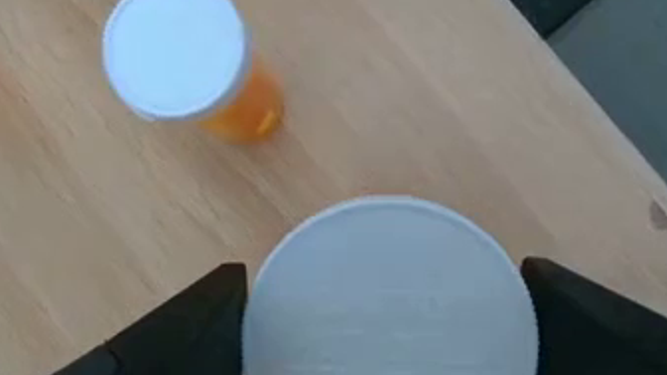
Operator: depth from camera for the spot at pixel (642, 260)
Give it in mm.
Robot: 169 mm
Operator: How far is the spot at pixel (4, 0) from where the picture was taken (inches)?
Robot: 7.2 in
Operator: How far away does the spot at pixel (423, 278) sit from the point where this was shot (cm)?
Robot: 9.2 cm
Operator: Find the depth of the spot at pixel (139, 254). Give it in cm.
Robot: 17.7 cm
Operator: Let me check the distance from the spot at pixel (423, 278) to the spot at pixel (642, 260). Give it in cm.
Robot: 10.3 cm
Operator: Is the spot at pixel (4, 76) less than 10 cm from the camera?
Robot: No
